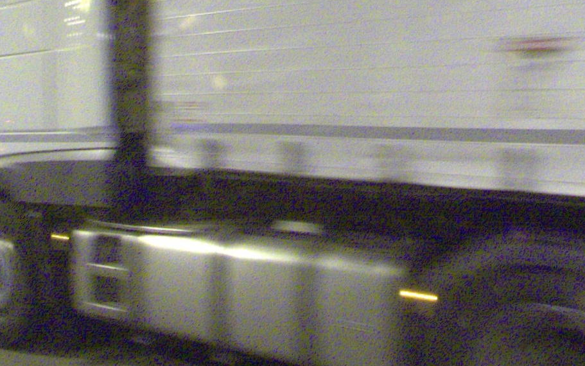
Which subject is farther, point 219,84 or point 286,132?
point 219,84

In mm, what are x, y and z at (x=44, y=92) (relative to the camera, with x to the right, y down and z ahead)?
(-1575, -563, 4181)

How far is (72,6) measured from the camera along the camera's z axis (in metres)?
3.96

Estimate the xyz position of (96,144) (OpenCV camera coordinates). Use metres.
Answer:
(-1.14, -0.23, 3.81)

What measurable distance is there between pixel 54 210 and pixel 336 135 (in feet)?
8.48

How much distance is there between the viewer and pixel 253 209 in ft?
13.4

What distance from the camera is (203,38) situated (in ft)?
12.6

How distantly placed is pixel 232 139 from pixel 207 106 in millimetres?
262

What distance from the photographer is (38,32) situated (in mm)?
4211

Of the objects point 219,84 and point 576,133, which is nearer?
point 576,133

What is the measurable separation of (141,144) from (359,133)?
1.45 m

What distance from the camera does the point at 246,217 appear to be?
3.98 metres

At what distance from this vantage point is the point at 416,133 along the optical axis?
2.45 m

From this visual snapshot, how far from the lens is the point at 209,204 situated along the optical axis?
11.3 ft

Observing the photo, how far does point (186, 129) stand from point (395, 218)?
5.78ft

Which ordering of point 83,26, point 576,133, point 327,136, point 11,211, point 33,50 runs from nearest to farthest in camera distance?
point 576,133 < point 327,136 < point 83,26 < point 33,50 < point 11,211

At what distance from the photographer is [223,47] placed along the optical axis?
13.0 ft

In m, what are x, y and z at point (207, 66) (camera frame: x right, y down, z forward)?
(-0.51, -0.69, 3.88)

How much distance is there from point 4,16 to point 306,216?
2703 mm

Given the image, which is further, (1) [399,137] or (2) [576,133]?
(1) [399,137]

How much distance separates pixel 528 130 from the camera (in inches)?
86.5

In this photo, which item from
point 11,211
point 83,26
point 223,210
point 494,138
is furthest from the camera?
point 11,211

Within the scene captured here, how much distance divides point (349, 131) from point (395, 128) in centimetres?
25
